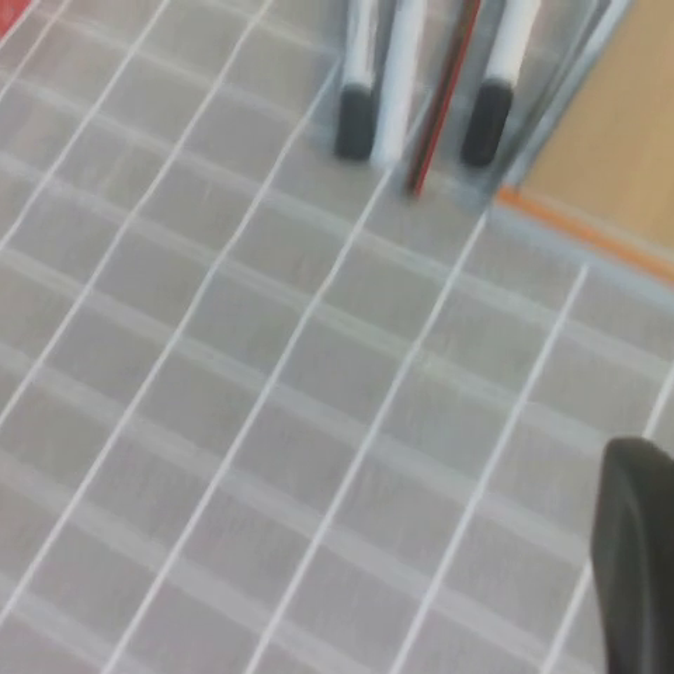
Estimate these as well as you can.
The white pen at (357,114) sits 15.2in from the camera.
